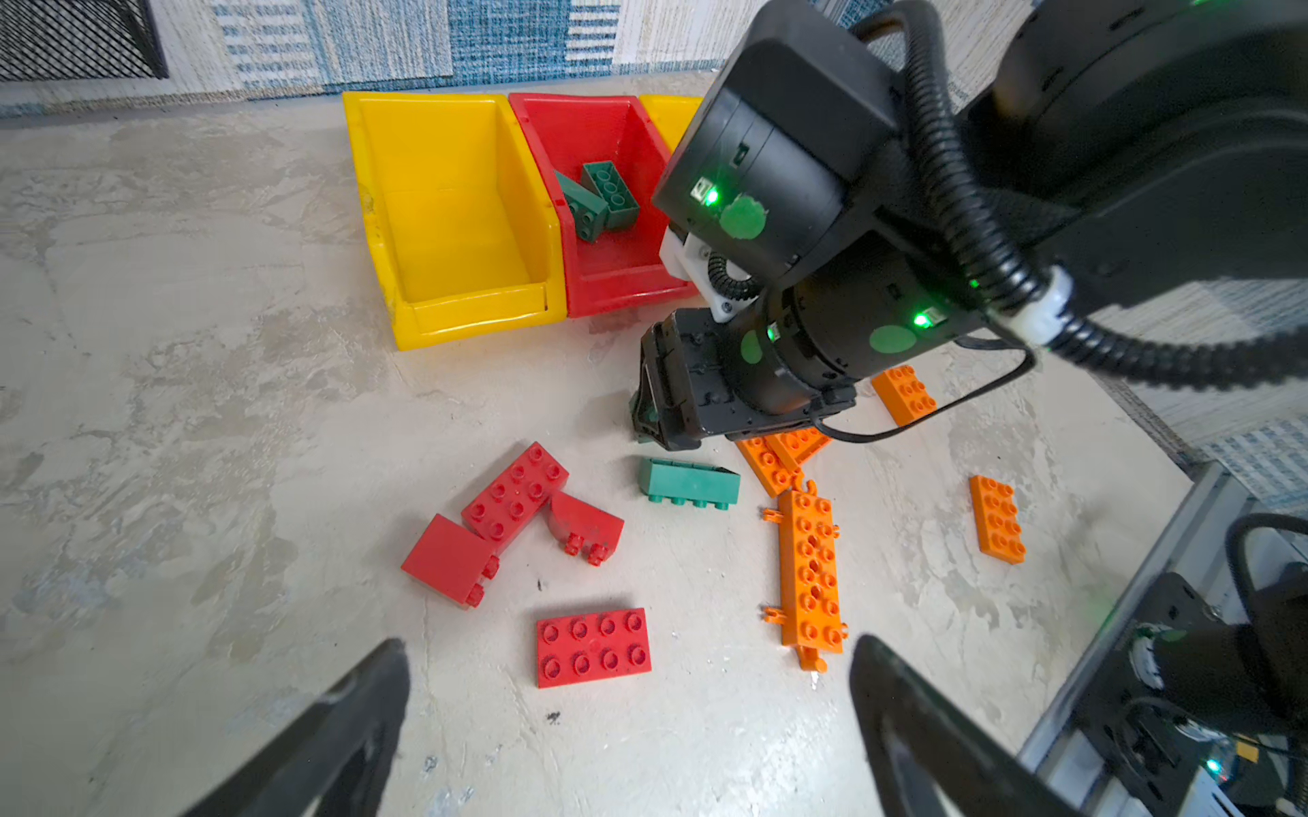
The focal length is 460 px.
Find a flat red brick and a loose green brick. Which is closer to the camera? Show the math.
Flat red brick: at (593, 647), depth ≈ 25.8 cm
Loose green brick: at (690, 481), depth ≈ 31.3 cm
Compare the depths: 25.8 < 31.3
Closer to the camera: flat red brick
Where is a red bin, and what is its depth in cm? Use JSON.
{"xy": [615, 290], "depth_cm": 36.0}
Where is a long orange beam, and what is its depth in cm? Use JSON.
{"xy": [811, 572], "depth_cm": 30.7}
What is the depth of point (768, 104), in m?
0.13
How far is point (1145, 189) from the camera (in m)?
0.10
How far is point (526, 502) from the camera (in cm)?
28.8
